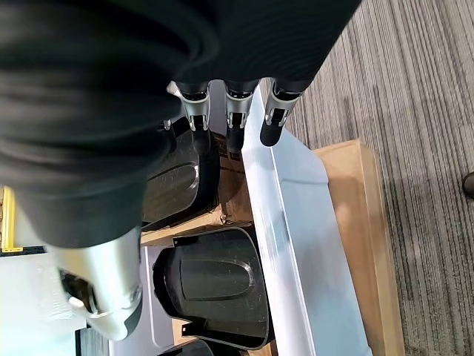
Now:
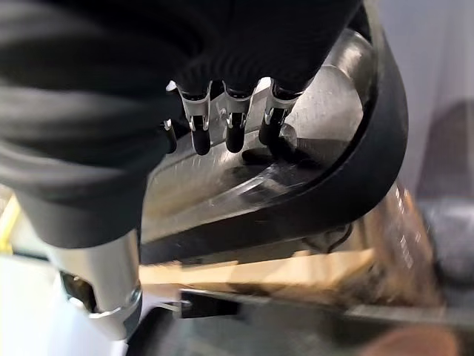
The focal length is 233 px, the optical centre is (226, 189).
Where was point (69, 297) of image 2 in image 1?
on the gripper
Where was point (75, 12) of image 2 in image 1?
on the gripper
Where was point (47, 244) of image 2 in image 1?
on the gripper
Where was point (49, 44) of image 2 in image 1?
on the gripper
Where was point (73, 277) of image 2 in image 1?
on the gripper
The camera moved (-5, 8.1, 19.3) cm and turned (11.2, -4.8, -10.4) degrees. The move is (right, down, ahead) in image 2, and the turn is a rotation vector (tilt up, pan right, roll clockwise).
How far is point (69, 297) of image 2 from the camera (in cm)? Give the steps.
In image 1: it moves with the camera, so can't triangulate
Depth by eye ≈ 8.5 cm
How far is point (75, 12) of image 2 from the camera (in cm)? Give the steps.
In image 1: it moves with the camera, so can't triangulate
Depth by eye ≈ 4.1 cm
